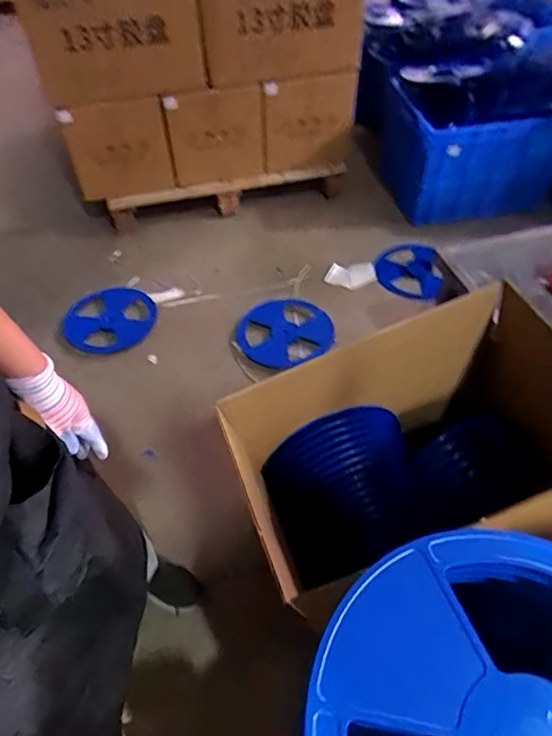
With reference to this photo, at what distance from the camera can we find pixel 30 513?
1.341 feet

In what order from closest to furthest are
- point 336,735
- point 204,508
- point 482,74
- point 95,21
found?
point 336,735, point 204,508, point 95,21, point 482,74

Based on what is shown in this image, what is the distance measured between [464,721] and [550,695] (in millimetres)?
70

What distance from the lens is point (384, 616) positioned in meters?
0.416

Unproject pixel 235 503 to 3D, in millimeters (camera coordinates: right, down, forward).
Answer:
(-111, 368, 1364)

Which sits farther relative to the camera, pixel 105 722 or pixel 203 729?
pixel 203 729

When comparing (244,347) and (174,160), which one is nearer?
(244,347)

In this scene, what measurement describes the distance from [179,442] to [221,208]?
1092mm

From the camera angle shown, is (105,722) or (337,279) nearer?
(105,722)

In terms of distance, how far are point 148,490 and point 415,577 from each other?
1.069 meters

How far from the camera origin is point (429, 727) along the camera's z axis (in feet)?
1.198

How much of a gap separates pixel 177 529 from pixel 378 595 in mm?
1021

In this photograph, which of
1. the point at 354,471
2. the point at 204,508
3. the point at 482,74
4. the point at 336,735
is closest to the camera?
the point at 336,735

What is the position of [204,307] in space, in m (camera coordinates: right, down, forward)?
(-0.264, -0.219, 1.858)

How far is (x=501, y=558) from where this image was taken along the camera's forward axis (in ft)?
1.481

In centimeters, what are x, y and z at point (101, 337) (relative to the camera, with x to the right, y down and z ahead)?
(-59.2, -10.2, 170.4)

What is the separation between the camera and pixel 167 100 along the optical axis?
1.860 meters

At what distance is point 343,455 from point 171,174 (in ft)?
4.909

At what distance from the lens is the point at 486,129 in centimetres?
168.9

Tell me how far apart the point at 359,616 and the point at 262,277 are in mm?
1607

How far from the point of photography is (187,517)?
1.360 metres

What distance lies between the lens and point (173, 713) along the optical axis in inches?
43.96

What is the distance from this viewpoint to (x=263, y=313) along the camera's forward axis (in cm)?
175.9
